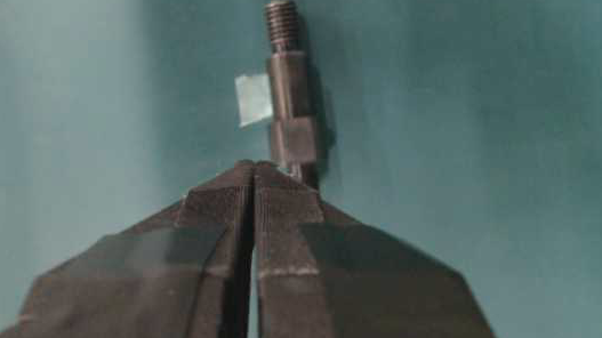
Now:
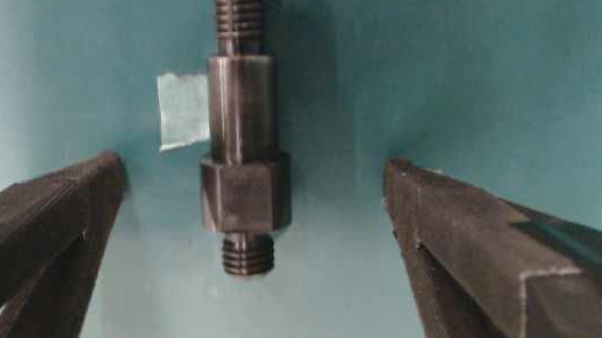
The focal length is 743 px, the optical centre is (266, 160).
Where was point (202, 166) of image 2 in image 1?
[268, 127]
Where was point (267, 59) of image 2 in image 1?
[302, 53]
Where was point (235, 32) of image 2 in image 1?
[281, 38]
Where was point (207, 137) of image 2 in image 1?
[270, 112]
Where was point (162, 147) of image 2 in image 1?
[241, 124]
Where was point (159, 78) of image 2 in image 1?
[236, 79]
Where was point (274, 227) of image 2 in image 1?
[317, 158]
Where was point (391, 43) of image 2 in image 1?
[381, 42]
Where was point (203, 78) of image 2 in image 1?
[264, 75]
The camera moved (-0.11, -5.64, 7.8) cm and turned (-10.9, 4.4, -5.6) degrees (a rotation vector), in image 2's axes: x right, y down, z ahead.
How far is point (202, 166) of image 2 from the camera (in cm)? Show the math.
Match in image 1: (268, 127)
Lens distortion: small
Corrected for the turn = (268, 127) rotated by (10.9, -4.4, 5.6) degrees = (220, -20)
Parallax in y = -20 - 166 = -186 px
Pixels from centre = -20 - 160 = -180 px
Depth = (focal length · move down - pixels from centre · move ahead) / parallax = (743 · (-5.64) - (-180) · 7.8) / (-186) = (-4190.52 - (-1404)) / (-186) = -2786.52 / (-186) = 15.0 cm
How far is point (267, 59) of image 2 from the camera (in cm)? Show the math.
Match in image 1: (302, 53)
Lens distortion: small
Corrected for the turn = (302, 53) rotated by (10.9, -4.4, 5.6) degrees = (263, -95)
Parallax in y = -95 - 59 = -154 px
Pixels from centre = -95 - 160 = -255 px
Depth = (focal length · move down - pixels from centre · move ahead) / parallax = (743 · (-5.64) - (-255) · 7.8) / (-154) = (-4190.52 - (-1989)) / (-154) = -2201.52 / (-154) = 14.3 cm
